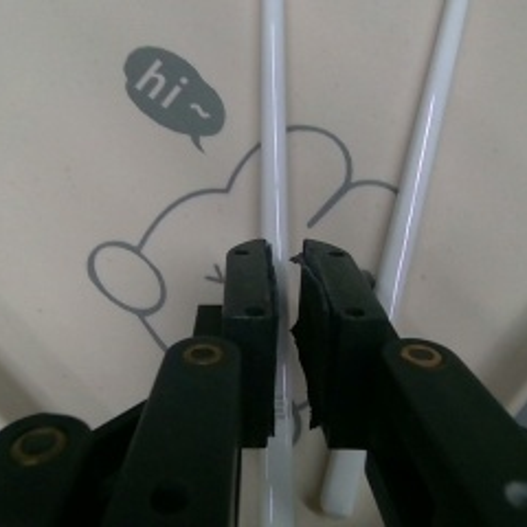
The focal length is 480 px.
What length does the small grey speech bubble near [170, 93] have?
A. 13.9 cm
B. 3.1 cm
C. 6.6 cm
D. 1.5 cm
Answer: B
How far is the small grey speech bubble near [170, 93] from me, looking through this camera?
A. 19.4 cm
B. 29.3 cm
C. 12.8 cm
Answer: C
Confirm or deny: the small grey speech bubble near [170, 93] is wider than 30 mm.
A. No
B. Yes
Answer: A
